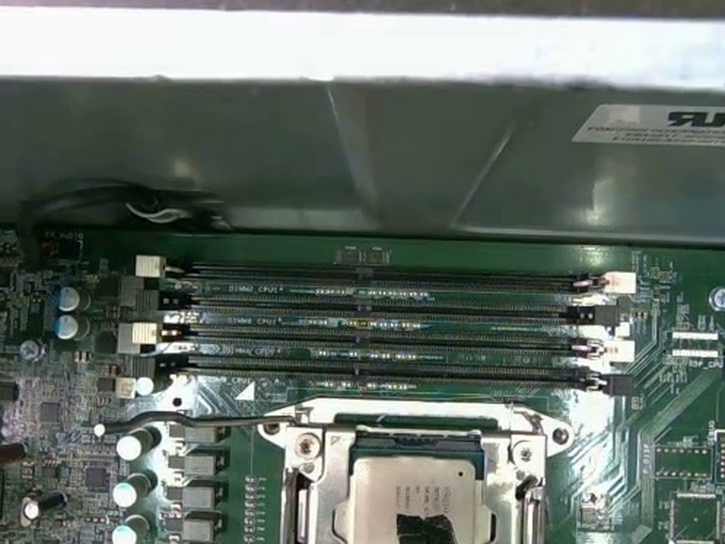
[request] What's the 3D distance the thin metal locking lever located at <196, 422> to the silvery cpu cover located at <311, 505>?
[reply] About 5 cm, straight-line.
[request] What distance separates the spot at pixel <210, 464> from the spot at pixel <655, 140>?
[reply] Somewhere around 16 cm.
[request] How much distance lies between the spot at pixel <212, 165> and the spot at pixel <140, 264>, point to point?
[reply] My estimate is 7 cm.
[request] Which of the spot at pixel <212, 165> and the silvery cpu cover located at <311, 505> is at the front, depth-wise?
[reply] Going with the spot at pixel <212, 165>.
